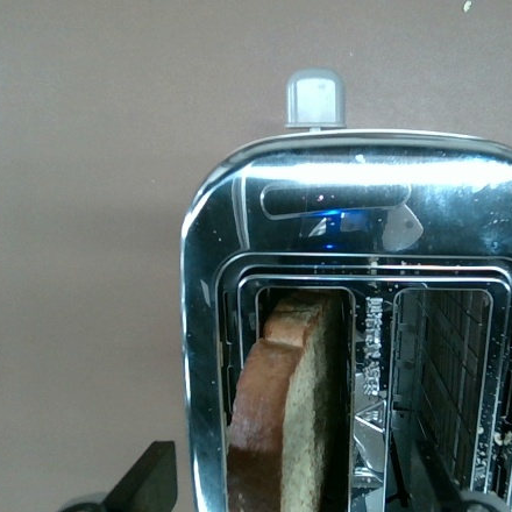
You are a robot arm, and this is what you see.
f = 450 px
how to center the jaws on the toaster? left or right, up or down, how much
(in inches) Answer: It needs 2.0 inches to the right and 3.1 inches up.
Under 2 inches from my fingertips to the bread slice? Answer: Yes.
